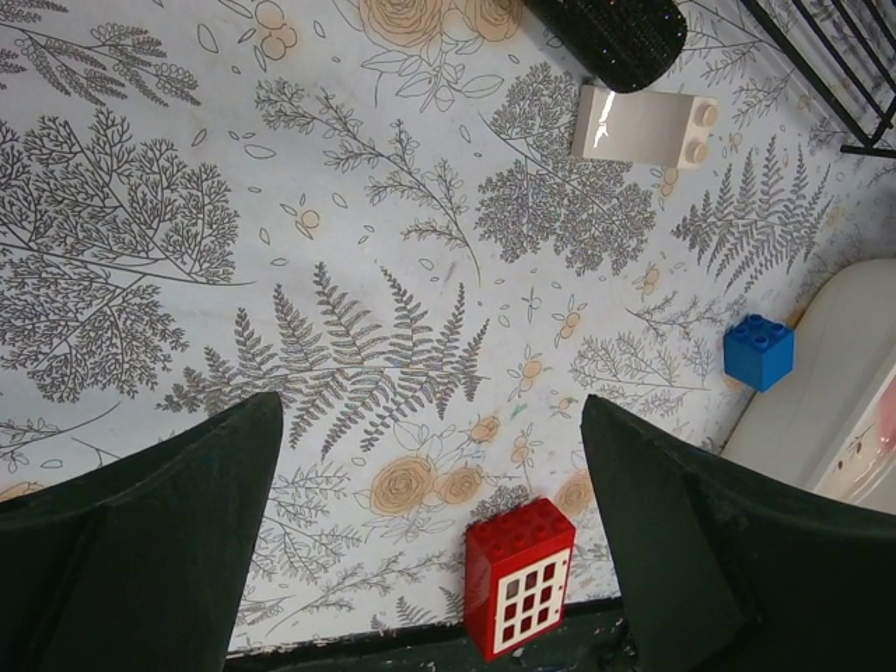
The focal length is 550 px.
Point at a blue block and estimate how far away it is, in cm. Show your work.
Pixel: (760, 346)
Opposite edges: (725, 334), (791, 367)
Span in pixels = √((791 − 725)² + (367 − 334)²) = 74 px
True span ≈ 5.2 cm
Depth = focal length × true span ÷ span in pixels = 550 × 5.2 ÷ 74 = 38.6 cm
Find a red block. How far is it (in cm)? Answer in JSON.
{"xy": [521, 549], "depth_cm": 33.5}
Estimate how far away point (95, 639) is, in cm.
7.1
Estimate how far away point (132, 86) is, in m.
0.177
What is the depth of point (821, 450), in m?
0.381
